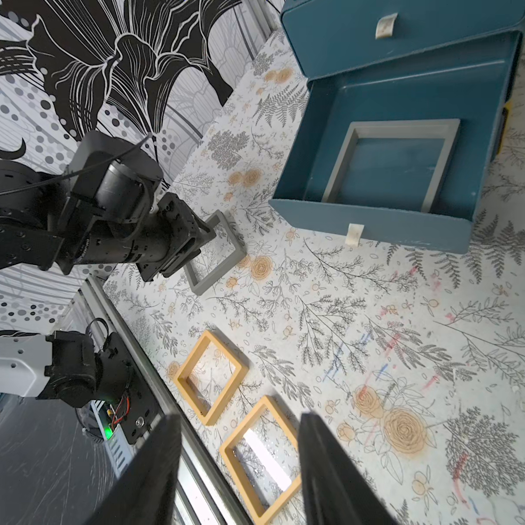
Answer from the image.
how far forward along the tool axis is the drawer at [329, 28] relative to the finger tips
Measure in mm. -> 282 millimeters in the pointing direction.
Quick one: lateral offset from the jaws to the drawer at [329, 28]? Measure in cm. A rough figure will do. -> About 8 centimeters to the right.
